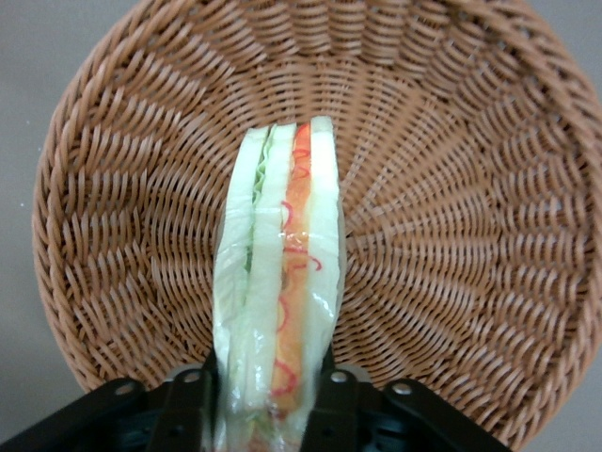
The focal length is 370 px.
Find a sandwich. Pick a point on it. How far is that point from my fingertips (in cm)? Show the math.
Where the fingertips would meet: at (276, 347), depth ≈ 16.3 cm
Sandwich: at (282, 254), depth ≈ 14.2 cm
Ahead = object depth - fingertip depth = 14.2 - 16.3 = -2.1 cm
Right of the fingertips ≈ 0.4 cm
Down from the fingertips ≈ -4.3 cm
Distance = √(ahead² + right² + down²) = √((-2.1)² + 0.4² + (-4.3)²) = 4.8 cm
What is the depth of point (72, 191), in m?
0.187
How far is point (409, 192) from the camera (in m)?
0.216
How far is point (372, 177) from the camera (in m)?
0.216
